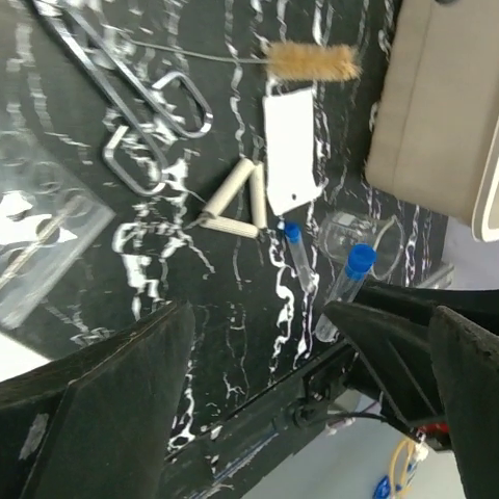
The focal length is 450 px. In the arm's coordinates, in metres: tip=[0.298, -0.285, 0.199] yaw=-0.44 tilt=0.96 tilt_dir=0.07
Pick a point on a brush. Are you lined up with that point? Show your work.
Brush: pixel (298, 61)
Going straight down, the gripper lands at: (58, 195)
Error right in the image ≈ 0.178 m
Error up in the image ≈ 0.062 m
Image right, in the arm's axes = (cos(yaw), sin(yaw)) = (cos(-0.44), sin(-0.44)) = (0.905, -0.426)
Image up, in the arm's axes = (-sin(yaw), cos(yaw)) = (0.426, 0.905)
Move = error right × image right + error up × image up = 0.178 × (0.905, -0.426) + 0.062 × (0.426, 0.905) = (0.188, -0.020) m
New position = tip + move = (0.298, -0.285) + (0.188, -0.020) = (0.486, -0.305) m
Distance to move = √(0.188² + (-0.020)²) = 0.189 m
Lined up (within 0.02 m)? 0.189 ≥ 0.02, so no
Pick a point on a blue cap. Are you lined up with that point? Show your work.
Blue cap: pixel (360, 260)
Going straight down, the gripper lands at: (58, 195)
Error right in the image ≈ 0.072 m
Error up in the image ≈ -0.020 m
Image right, in the arm's axes = (cos(yaw), sin(yaw)) = (cos(-0.44), sin(-0.44)) = (0.905, -0.426)
Image up, in the arm's axes = (-sin(yaw), cos(yaw)) = (0.426, 0.905)
Move = error right × image right + error up × image up = 0.072 × (0.905, -0.426) + (-0.020) × (0.426, 0.905) = (0.057, -0.049) m
New position = tip + move = (0.298, -0.285) + (0.057, -0.049) = (0.355, -0.334) m
Distance to move = √(0.057² + (-0.049)²) = 0.075 m
Lined up (within 0.02 m)? 0.075 ≥ 0.02, so no
